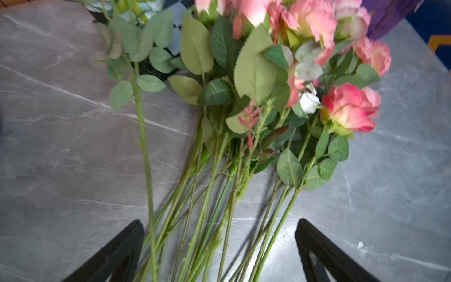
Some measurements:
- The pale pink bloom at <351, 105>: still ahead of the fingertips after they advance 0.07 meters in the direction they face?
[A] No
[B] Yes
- B
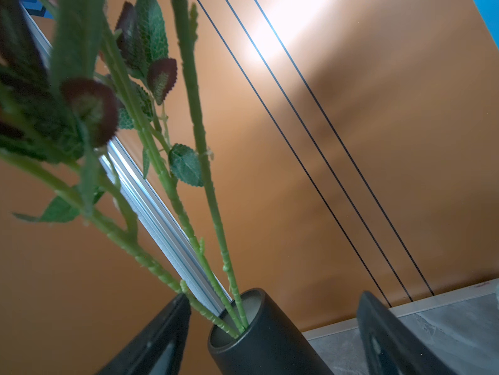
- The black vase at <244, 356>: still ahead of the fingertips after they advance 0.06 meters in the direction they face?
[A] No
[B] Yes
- A
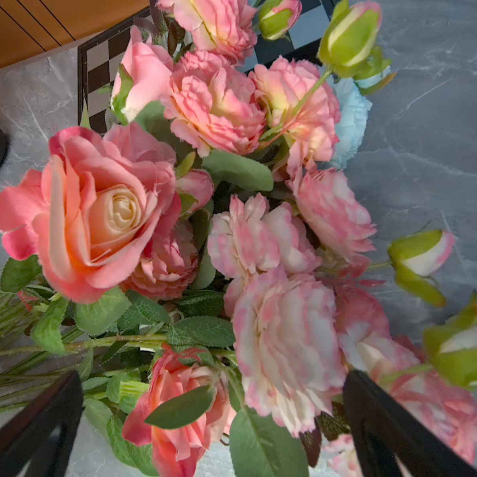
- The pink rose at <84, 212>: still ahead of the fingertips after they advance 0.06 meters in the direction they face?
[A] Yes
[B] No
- B
